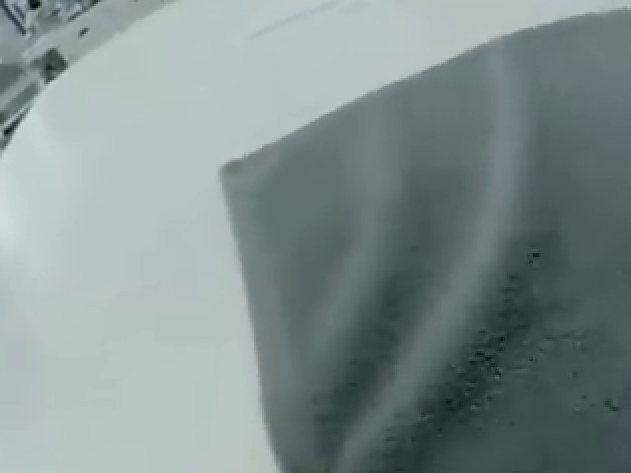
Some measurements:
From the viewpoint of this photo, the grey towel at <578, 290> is 13 cm away.
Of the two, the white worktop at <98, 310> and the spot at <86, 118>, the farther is the spot at <86, 118>.
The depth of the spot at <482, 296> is 14 cm.
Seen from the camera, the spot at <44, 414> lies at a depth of 18 cm.
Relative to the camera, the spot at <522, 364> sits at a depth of 12 cm.
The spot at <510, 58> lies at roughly 24 cm from the camera.
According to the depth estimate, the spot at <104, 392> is 17 cm from the camera.
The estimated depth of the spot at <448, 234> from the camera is 16 cm.
